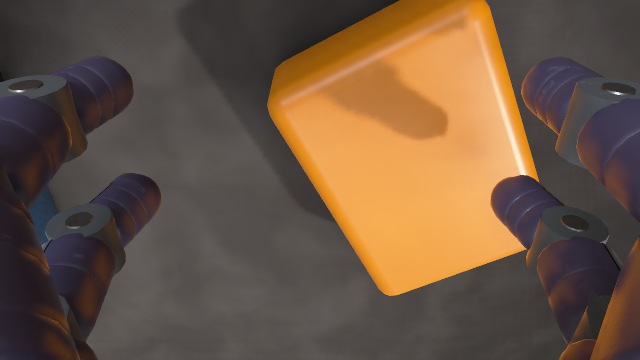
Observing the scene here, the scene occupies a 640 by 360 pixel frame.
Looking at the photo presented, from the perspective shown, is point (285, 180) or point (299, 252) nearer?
point (285, 180)

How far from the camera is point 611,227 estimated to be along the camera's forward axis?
28.9 cm

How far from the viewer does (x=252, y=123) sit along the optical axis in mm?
244

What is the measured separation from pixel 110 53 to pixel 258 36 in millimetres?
77

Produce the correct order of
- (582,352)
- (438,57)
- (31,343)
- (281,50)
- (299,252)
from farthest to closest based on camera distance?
(299,252) > (281,50) > (438,57) > (582,352) > (31,343)

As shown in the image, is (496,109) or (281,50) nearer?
(496,109)

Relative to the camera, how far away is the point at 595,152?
0.337 feet

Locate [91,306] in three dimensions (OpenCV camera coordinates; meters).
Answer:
(-0.062, 0.034, 0.117)

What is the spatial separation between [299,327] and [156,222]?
139 millimetres

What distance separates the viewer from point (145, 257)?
29.7cm

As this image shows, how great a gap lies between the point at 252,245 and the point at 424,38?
182mm

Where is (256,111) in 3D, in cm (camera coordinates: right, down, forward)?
(-3.5, -3.8, 24.0)

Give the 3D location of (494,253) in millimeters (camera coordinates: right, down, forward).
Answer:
(92, 39, 226)

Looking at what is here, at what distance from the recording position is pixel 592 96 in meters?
0.108

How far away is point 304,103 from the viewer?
17.9 cm

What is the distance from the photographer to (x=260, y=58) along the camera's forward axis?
224 mm

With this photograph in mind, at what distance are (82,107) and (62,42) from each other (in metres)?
0.127

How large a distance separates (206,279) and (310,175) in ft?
0.496

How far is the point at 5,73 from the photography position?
22.6cm

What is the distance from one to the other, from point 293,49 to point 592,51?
0.156 meters

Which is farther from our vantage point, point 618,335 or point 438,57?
point 438,57

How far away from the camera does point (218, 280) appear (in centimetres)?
31.0

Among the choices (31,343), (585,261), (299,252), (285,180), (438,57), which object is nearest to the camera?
(31,343)
